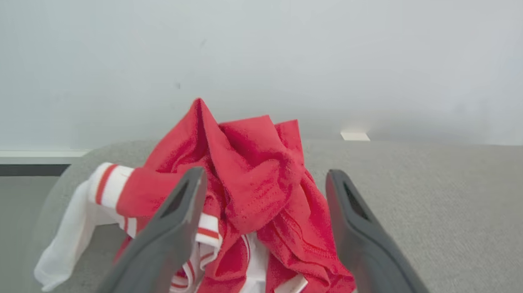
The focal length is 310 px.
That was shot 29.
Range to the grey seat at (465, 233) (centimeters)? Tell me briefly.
Somewhere near 33.4 centimeters.

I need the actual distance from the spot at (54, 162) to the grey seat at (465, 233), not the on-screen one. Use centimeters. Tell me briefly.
About 69.6 centimeters, straight-line.

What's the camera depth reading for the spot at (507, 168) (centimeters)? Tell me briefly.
Somewhere near 46.0 centimeters.

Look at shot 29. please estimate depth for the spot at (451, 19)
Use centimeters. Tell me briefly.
Close to 52.4 centimeters.

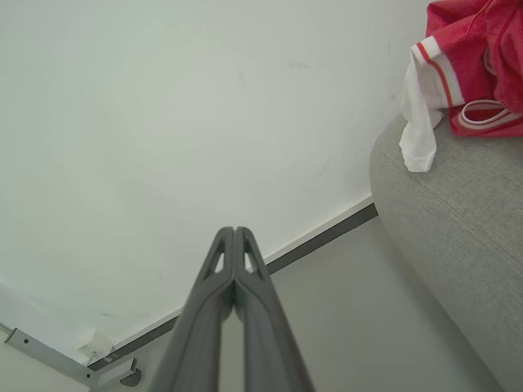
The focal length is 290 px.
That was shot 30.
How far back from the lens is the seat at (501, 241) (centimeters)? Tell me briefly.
About 21.8 centimeters.

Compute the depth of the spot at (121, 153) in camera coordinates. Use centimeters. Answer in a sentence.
That's 63.8 centimeters.

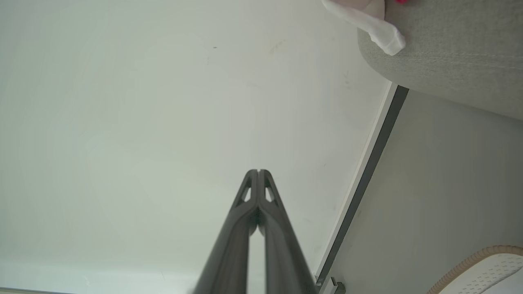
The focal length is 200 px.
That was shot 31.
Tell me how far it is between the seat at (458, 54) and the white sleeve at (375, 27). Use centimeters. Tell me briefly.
7.9 centimeters or so.

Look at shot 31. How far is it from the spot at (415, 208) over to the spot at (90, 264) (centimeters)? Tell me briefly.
Looks like 134.3 centimeters.

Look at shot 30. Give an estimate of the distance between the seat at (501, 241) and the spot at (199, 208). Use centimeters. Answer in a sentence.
They're about 60.3 centimeters apart.

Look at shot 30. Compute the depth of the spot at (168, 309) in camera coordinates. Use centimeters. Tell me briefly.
88.0 centimeters or so.

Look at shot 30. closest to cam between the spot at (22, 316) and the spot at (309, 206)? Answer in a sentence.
The spot at (309, 206) is the nearer one.

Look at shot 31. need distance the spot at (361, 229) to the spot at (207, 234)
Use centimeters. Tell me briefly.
Around 63.0 centimeters.

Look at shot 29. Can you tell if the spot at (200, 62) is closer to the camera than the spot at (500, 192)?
nope

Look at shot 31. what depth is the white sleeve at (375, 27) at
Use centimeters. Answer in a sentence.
The camera is 19.9 centimeters from the white sleeve at (375, 27).

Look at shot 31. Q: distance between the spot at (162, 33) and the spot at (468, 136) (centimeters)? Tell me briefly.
Approximately 77.7 centimeters.

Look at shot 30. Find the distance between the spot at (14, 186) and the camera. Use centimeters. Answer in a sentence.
The spot at (14, 186) sits about 65.0 centimeters away.

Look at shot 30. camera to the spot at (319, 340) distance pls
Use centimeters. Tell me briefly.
Estimated at 59.9 centimeters.

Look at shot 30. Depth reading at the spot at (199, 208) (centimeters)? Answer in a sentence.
The spot at (199, 208) sits about 71.7 centimeters away.

